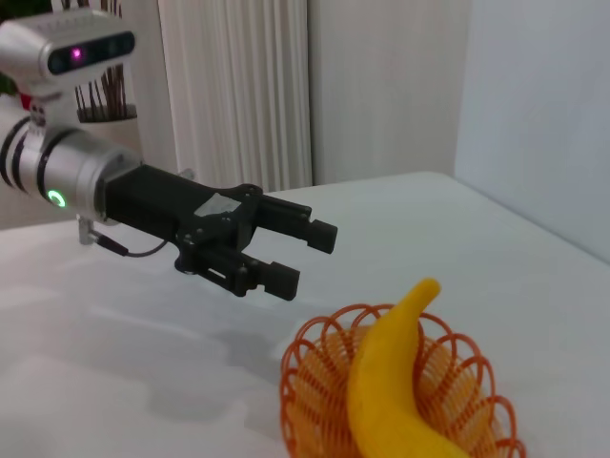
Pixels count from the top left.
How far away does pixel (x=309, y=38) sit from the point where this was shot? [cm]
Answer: 174.8 cm
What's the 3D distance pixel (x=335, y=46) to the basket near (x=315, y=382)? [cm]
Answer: 132.7 cm
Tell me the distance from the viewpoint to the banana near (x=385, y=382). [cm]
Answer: 32.2 cm
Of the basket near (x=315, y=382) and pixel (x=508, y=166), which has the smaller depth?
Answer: the basket near (x=315, y=382)
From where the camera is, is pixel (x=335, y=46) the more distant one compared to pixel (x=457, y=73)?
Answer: yes
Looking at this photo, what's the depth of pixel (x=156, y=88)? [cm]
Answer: 181.7 cm
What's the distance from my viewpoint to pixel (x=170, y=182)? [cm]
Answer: 38.2 cm
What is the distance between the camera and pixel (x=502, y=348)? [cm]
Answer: 41.9 cm
